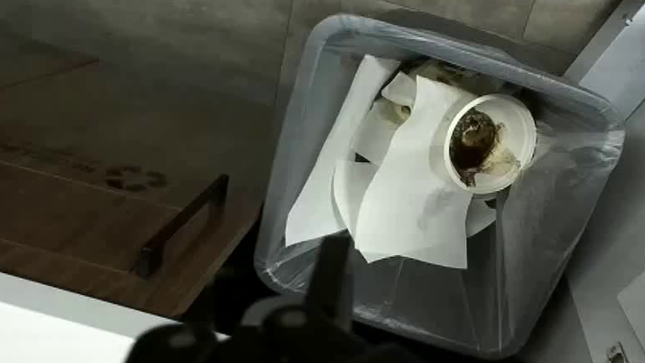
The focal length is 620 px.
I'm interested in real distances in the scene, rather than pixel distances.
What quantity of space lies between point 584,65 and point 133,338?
889 millimetres

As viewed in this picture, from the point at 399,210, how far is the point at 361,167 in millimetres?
87

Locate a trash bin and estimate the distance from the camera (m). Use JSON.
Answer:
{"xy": [446, 308], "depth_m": 0.882}

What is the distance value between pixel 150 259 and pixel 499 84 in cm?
55.2

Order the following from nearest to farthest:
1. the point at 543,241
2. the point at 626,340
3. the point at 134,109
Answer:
1. the point at 626,340
2. the point at 543,241
3. the point at 134,109

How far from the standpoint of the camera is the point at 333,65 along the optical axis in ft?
2.632

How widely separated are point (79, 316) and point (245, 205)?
561mm

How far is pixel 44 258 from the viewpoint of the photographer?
905mm

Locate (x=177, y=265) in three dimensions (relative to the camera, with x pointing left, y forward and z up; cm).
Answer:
(21.0, 93.8, -12.4)

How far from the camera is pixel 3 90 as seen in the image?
1.287 m

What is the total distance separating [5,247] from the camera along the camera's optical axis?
0.907m

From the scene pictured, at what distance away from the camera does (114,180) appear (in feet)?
3.598

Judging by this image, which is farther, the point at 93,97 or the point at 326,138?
the point at 93,97

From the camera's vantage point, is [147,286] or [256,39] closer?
[147,286]

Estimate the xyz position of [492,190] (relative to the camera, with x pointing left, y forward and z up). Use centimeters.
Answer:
(-25.8, 91.5, -1.3)

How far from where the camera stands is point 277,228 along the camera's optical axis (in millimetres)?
860

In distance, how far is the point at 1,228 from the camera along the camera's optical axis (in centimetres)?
94.0

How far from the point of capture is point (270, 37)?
1.359 metres
